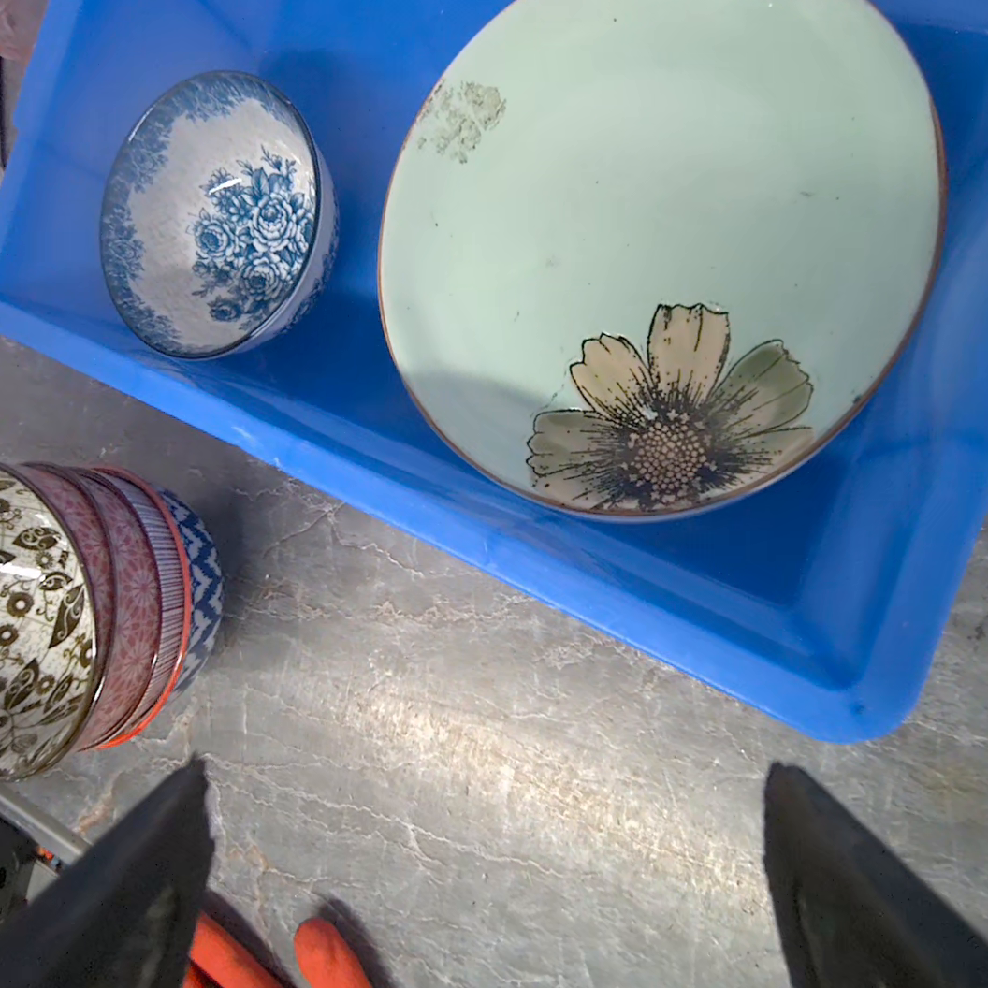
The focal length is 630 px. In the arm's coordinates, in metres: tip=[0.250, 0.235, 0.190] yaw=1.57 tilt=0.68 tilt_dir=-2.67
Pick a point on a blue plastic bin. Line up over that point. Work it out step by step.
Blue plastic bin: at (790, 594)
Going straight down, the gripper lands at: (627, 626)
Error right in the image ≈ 0.061 m
Error up in the image ≈ 0.014 m
Image right, in the arm's axes = (cos(yaw), sin(yaw)) = (cos(1.57), sin(1.57)) = (0.001, 1.000)
Image up, in the arm's axes = (-sin(yaw), cos(yaw)) = (-1.000, 0.001)
Move = error right · image right + error up · image up = 0.061 · (0.001, 1.000) + 0.014 · (-1.000, 0.001) = (-0.014, 0.061) m
Target = tip + move = (0.250, 0.235) + (-0.014, 0.061) = (0.236, 0.296) m
Length of the move = √((-0.014)² + 0.061²) = 0.063 m
Already lined up (within 0.02 m)? 0.063 ≥ 0.02, so no
